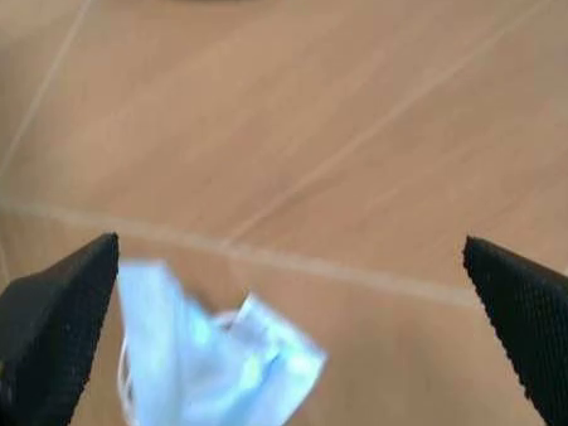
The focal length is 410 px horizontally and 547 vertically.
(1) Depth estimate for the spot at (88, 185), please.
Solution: 0.321 meters.
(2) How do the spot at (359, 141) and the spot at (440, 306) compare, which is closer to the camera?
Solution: The spot at (440, 306).
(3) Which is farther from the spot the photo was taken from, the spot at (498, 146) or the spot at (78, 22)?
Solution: The spot at (78, 22).
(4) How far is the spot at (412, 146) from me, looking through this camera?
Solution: 0.332 meters.
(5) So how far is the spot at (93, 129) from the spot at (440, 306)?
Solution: 0.298 meters.
